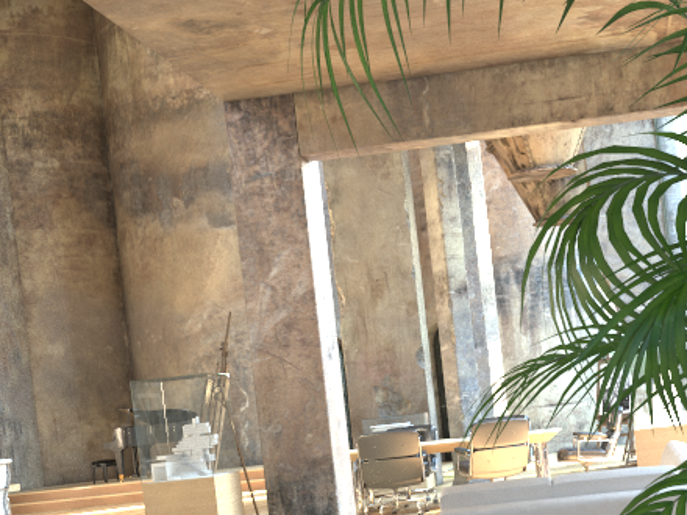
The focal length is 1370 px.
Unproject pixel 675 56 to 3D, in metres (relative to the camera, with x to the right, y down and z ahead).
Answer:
(2.73, -1.64, 11.35)

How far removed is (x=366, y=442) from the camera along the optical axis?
1365 cm

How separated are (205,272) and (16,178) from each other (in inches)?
165

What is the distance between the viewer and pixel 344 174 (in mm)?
18984

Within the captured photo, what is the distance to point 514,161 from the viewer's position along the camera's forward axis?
16.1 meters

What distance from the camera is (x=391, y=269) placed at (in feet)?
61.5

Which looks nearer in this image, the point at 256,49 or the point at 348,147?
the point at 256,49

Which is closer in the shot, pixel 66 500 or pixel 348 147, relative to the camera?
pixel 348 147

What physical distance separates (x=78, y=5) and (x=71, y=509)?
417 inches

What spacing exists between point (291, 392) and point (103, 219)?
17000mm

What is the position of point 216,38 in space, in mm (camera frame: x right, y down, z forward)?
(-881, -1527, 10137)

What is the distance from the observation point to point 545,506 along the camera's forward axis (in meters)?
5.98

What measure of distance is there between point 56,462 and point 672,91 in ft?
59.6

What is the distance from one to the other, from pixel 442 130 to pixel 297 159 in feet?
4.14

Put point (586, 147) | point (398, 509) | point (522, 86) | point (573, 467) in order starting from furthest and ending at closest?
1. point (573, 467)
2. point (586, 147)
3. point (398, 509)
4. point (522, 86)

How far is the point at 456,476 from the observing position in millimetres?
17572

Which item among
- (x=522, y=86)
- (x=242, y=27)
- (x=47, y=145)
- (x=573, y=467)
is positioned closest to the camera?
(x=242, y=27)

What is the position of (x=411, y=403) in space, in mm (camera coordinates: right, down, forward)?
(916, 1973, 18514)

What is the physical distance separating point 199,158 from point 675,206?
881 centimetres

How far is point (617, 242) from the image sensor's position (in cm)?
198

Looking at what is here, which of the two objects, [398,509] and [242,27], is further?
[398,509]

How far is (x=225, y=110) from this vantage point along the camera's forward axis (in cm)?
1208

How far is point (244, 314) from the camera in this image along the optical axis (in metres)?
25.8
